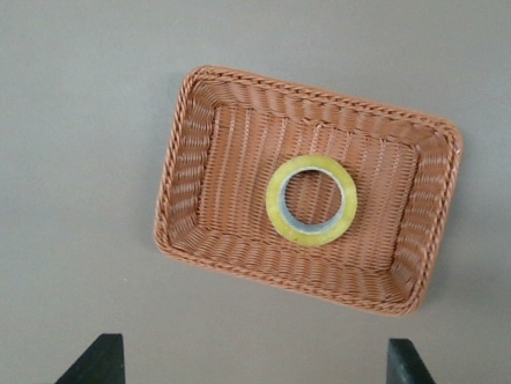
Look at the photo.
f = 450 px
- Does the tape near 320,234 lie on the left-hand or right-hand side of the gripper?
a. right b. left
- a.
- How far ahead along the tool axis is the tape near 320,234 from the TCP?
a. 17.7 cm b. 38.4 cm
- b.
